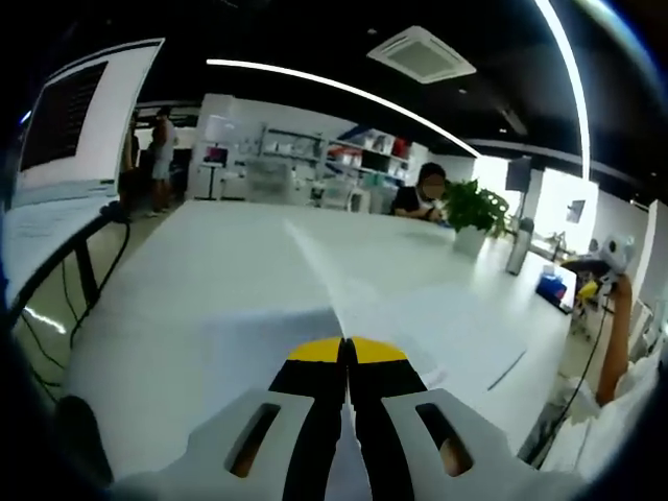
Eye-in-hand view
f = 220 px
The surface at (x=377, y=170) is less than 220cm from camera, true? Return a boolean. false
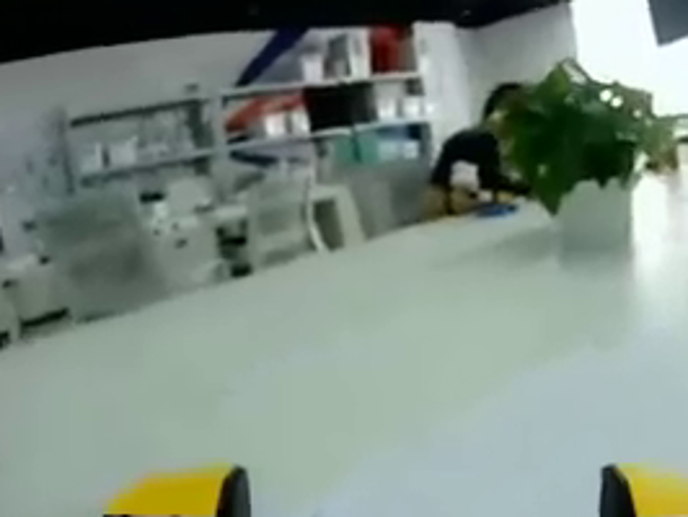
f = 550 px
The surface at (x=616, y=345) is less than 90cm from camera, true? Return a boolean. true
